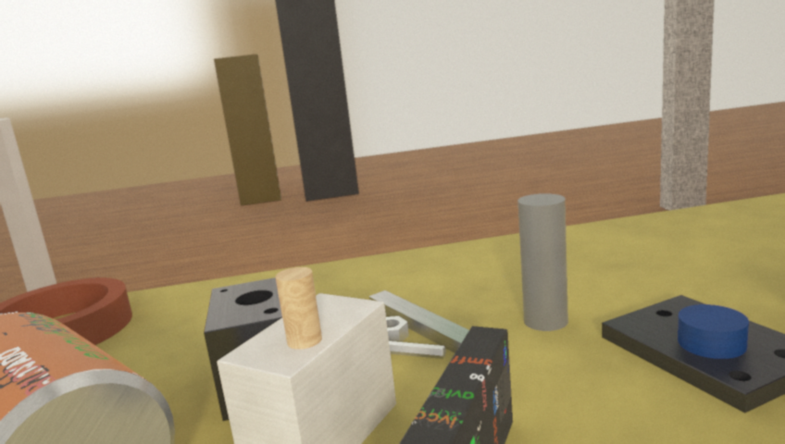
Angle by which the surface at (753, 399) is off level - 90°
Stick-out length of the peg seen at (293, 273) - 3.2 cm
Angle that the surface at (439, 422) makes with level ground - 0°
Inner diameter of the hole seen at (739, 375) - 1.0 cm
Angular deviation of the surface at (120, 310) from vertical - 0°
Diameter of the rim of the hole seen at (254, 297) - 2.2 cm
